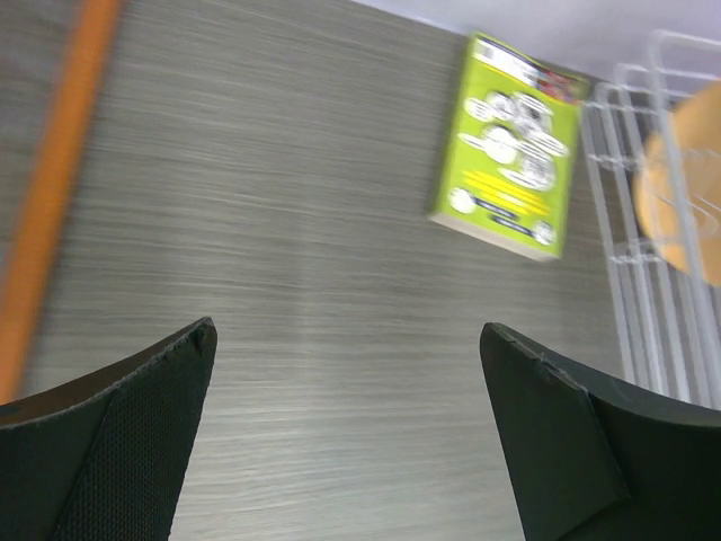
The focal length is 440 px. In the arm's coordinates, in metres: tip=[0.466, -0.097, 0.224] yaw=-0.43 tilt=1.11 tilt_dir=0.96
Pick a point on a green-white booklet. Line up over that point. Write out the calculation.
Green-white booklet: at (514, 132)
Where the gripper would land: (259, 347)
Offset right in the image ≈ 0.226 m
Offset up in the image ≈ 0.206 m
Image right, in the arm's axes = (cos(yaw), sin(yaw)) = (cos(-0.43), sin(-0.43)) = (0.909, -0.417)
Image up, in the arm's axes = (-sin(yaw), cos(yaw)) = (0.417, 0.909)
Move = offset right · image right + offset up · image up = 0.226 · (0.909, -0.417) + 0.206 · (0.417, 0.909) = (0.291, 0.093) m
Target = tip + move = (0.466, -0.097) + (0.291, 0.093) = (0.757, -0.004) m
Distance to move = √(0.291² + 0.093²) = 0.305 m
Lined up before moving (within 0.02 m)? 0.305 ≥ 0.02, so no
